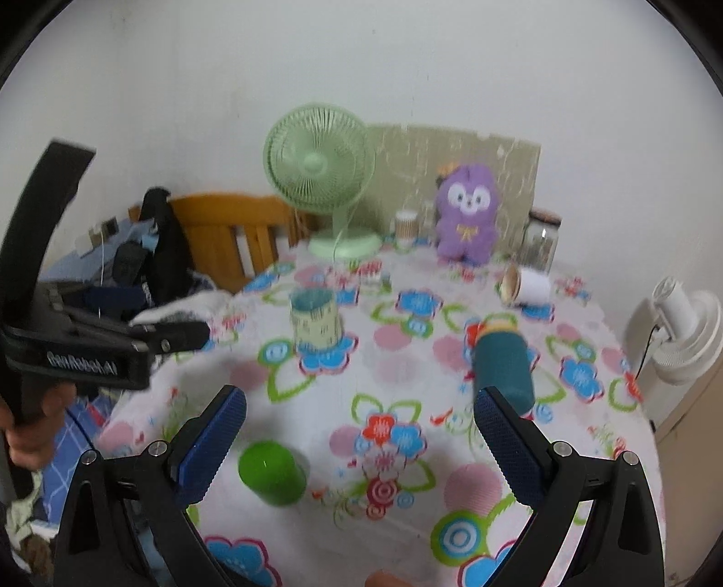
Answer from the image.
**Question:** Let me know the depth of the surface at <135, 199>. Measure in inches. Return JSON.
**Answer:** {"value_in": 36.9}

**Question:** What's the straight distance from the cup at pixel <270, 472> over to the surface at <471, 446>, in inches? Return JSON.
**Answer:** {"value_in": 7.6}

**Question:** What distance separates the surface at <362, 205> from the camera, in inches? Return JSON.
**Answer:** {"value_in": 27.5}

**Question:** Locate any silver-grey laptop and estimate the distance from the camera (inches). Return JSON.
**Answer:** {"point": null, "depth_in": null}

